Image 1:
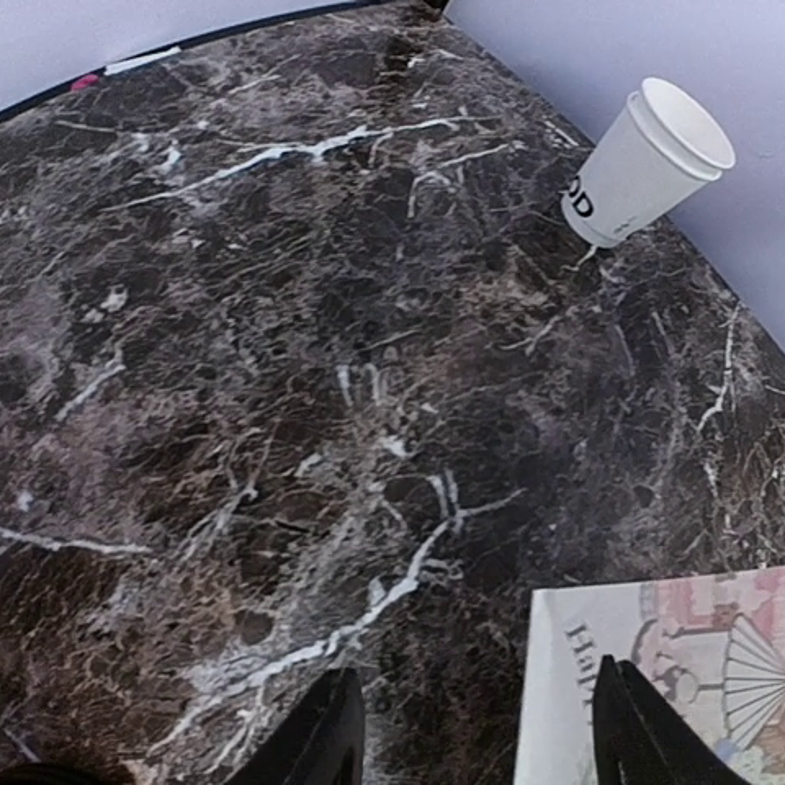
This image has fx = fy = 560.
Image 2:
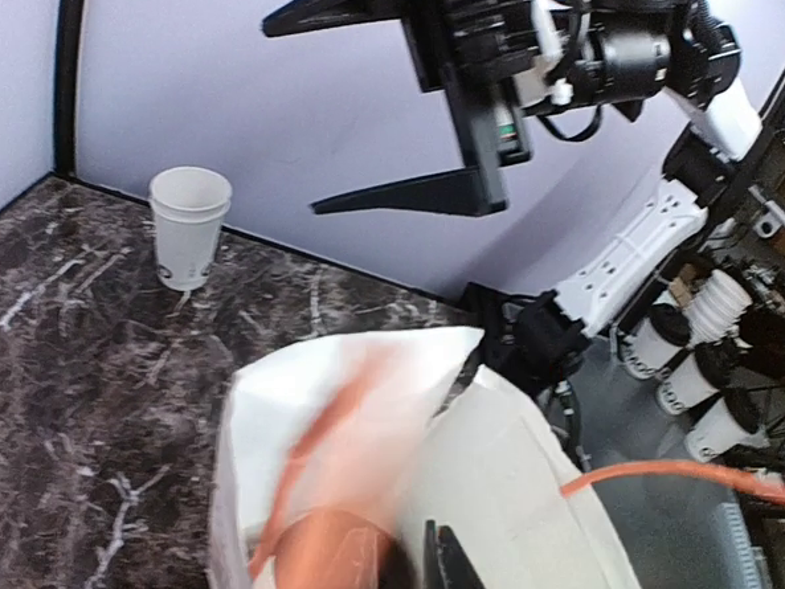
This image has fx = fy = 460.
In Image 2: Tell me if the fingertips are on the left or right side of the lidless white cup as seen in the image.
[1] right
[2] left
[1] right
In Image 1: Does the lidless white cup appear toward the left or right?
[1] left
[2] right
[2] right
